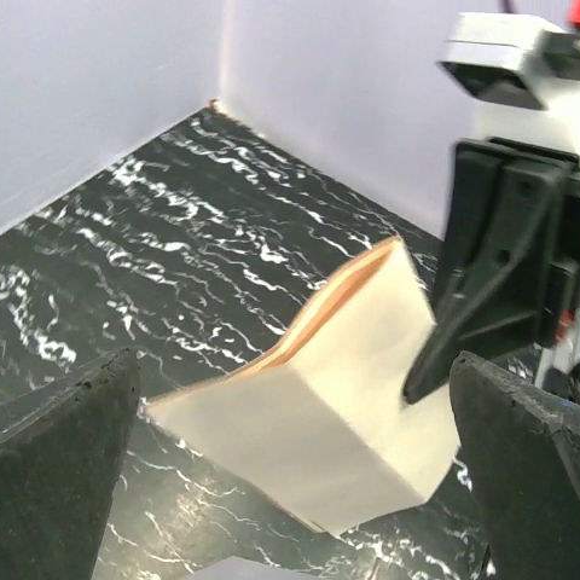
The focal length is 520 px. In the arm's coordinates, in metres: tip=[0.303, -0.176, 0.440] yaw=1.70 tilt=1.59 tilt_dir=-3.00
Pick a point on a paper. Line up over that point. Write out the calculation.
Paper: pixel (305, 423)
Going straight down, the gripper lands: below the image
Gap right in the image ≈ 0.027 m
Gap up in the image ≈ 0.022 m
Image right, in the arm's axes = (cos(yaw), sin(yaw)) = (cos(1.70), sin(1.70)) = (-0.129, 0.992)
Image up, in the arm's axes = (-sin(yaw), cos(yaw)) = (-0.992, -0.129)
Move = gap right × image right + gap up × image up = 0.027 × (-0.129, 0.992) + 0.022 × (-0.992, -0.129) = (-0.025, 0.024) m
Target = tip + move = (0.303, -0.176) + (-0.025, 0.024) = (0.278, -0.152) m
Distance to move = √((-0.025)² + 0.024²) = 0.035 m
Lined up already (within 0.02 m)? 0.035 ≥ 0.02, so no
